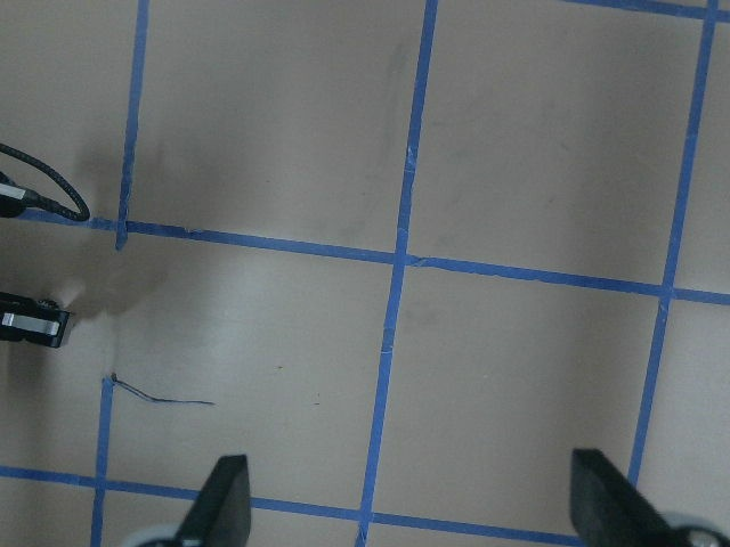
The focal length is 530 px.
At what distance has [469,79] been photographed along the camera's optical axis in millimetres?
453

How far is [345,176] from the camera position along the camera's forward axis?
46.1cm

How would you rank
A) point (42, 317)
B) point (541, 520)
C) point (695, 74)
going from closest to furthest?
point (42, 317) < point (695, 74) < point (541, 520)

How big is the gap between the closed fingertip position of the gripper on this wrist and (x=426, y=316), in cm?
31.5

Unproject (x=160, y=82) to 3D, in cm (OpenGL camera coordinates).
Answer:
(-17.8, 16.4, -45.5)

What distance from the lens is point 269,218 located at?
46.5cm

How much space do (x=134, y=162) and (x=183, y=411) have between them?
22.6 centimetres

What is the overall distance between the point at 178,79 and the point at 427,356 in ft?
1.063

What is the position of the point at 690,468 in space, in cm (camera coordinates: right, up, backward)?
(29.6, -17.9, -48.3)

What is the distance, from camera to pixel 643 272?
0.467 m

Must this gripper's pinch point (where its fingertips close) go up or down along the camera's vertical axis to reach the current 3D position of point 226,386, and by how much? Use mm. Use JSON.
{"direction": "down", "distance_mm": 45}

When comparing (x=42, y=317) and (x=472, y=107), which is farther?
(x=472, y=107)

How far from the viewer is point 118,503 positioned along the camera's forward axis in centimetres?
48.9

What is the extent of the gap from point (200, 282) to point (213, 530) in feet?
1.243

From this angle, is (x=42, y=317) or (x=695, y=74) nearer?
(x=42, y=317)

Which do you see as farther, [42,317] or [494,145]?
[494,145]

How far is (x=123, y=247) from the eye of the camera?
468mm

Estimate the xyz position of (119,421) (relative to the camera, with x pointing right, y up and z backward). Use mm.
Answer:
(-226, -134, -482)

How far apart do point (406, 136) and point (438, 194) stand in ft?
0.188

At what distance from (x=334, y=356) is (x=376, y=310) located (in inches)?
2.20

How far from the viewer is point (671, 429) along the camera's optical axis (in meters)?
0.479

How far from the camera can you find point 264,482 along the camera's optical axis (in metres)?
0.486

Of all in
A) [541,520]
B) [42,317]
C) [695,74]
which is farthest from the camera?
[541,520]

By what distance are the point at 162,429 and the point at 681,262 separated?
0.487 meters

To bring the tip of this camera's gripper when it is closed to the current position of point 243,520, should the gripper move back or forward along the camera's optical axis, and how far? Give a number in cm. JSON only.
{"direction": "back", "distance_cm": 2.2}

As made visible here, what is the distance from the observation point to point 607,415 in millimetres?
479

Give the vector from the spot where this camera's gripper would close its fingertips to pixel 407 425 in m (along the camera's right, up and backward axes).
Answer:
(0.025, -0.080, -0.320)
